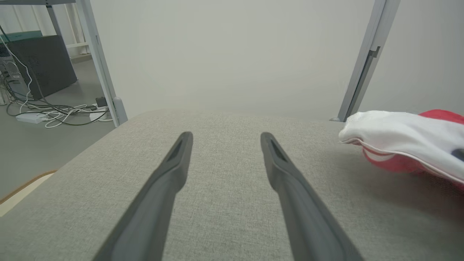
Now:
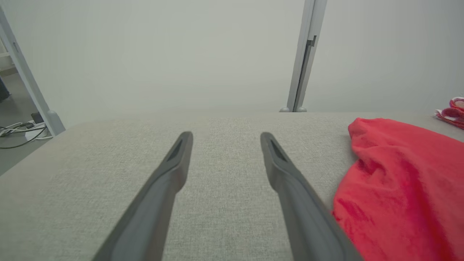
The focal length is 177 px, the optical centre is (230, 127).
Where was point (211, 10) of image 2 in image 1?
[274, 15]
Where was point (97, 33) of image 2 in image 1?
[166, 32]
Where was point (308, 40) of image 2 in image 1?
[370, 50]
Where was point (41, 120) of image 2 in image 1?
[104, 104]
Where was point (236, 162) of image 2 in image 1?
[302, 163]
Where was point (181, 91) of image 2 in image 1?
[232, 90]
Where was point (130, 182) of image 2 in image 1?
[206, 165]
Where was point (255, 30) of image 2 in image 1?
[315, 36]
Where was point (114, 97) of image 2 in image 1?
[171, 90]
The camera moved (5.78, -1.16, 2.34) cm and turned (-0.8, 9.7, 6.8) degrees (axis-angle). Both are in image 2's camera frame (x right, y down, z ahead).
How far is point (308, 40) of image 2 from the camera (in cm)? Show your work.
In image 1: (370, 50)
Lens distortion: too large to triangulate
Depth by eye ≈ 58.3 cm
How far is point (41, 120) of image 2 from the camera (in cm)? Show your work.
In image 1: (104, 104)
Lens distortion: too large to triangulate
Depth by eye ≈ 105.1 cm
